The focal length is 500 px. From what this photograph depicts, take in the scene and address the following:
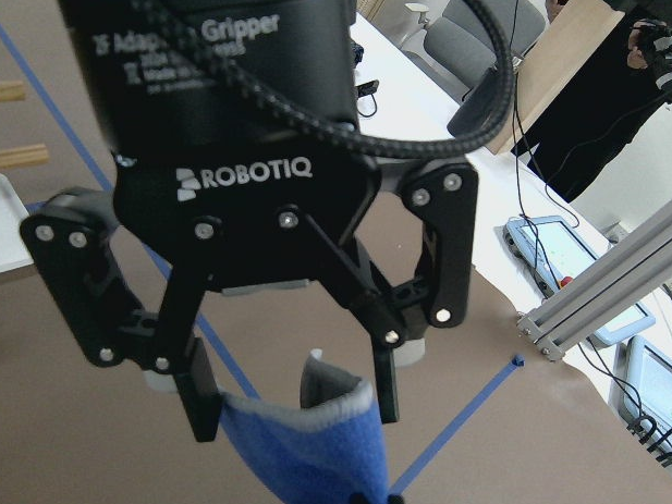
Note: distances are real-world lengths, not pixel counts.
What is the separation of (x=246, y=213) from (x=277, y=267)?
0.064 ft

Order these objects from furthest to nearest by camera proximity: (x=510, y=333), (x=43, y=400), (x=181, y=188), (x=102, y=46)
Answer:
1. (x=510, y=333)
2. (x=43, y=400)
3. (x=181, y=188)
4. (x=102, y=46)

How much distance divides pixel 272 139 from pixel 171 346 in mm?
75

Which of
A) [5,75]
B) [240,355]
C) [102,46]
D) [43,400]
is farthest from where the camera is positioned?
[5,75]

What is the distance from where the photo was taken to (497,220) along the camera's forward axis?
1.065 m

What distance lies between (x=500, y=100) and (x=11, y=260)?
16.86 inches

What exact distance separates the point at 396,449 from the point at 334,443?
1.155 feet

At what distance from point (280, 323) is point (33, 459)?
0.767ft

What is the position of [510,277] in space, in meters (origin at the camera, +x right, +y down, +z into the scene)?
(0.326, 0.047, 0.944)

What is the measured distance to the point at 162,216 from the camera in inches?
5.44

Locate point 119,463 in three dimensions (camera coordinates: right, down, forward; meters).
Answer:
(-0.156, 0.152, 0.363)

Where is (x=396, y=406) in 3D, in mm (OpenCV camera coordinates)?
(22, 55, 181)

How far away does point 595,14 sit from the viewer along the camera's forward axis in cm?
106.7

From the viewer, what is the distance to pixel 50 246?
0.452ft

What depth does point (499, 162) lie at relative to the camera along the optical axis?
4.154ft

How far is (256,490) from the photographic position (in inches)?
15.45

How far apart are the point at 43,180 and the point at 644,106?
1415 millimetres

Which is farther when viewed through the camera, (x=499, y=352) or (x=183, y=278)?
(x=499, y=352)

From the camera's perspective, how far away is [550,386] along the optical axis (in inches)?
24.64

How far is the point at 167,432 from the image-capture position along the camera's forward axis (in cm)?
39.1

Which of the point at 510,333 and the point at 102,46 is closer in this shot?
the point at 102,46

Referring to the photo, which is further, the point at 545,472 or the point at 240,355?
the point at 545,472

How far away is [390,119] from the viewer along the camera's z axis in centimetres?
116.4
